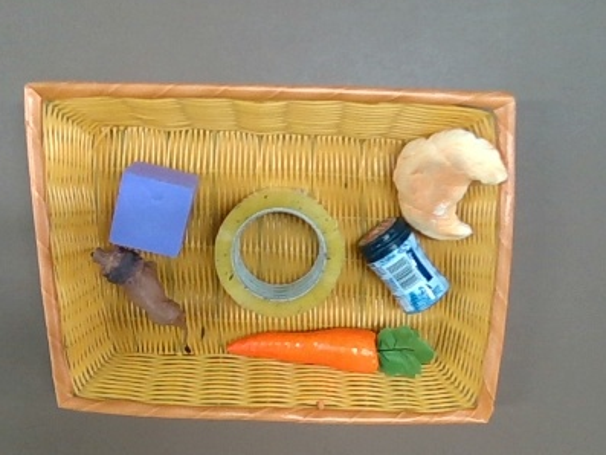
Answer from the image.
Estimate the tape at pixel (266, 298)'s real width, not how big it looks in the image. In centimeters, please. From the image, the width of the tape at pixel (266, 298) is estimated at 11.2 cm.
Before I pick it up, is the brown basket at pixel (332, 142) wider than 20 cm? yep
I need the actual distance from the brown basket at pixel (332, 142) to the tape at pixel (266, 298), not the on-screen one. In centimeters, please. A string stretched from the brown basket at pixel (332, 142) to the tape at pixel (266, 298) would measure 15.2 cm.
